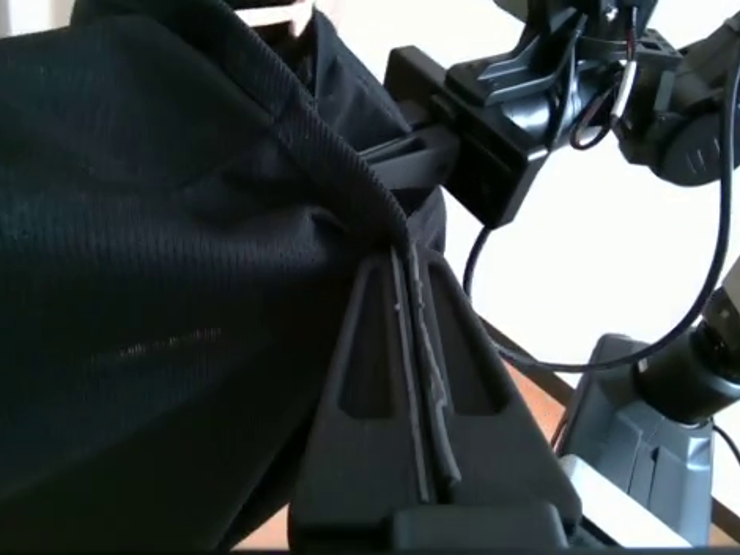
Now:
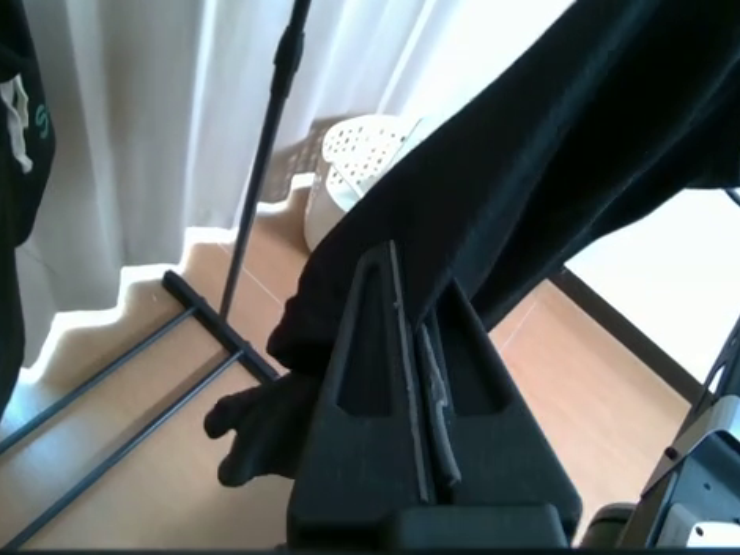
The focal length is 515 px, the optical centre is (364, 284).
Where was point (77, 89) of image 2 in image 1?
out of view
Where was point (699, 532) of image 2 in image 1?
out of view
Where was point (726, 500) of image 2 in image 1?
out of view
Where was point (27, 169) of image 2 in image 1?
out of view
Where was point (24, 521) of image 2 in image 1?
out of view
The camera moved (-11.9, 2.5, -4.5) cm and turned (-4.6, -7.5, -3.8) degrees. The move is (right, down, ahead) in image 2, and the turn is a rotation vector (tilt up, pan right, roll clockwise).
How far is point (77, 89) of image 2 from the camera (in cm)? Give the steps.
Same point in image 1: out of view, so can't triangulate
Depth by eye ≈ 68.0 cm
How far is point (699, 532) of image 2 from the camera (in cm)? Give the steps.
Same point in image 1: out of view, so can't triangulate
Depth by eye ≈ 40.6 cm
